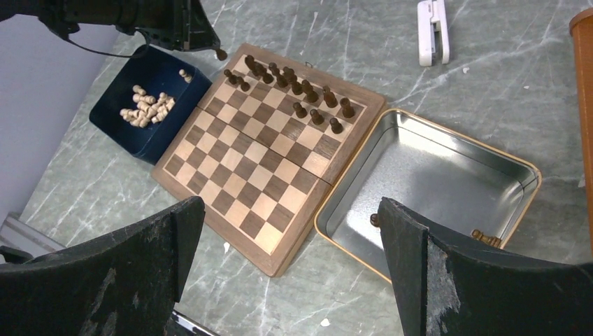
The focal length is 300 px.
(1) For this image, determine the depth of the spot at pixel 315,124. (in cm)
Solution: 44.1 cm
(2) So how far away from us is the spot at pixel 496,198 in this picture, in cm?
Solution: 35.5 cm
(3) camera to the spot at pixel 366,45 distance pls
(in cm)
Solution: 48.7 cm
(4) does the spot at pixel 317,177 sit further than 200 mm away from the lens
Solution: Yes
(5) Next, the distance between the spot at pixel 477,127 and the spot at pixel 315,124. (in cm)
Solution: 21.5 cm
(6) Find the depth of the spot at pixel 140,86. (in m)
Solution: 0.624 m
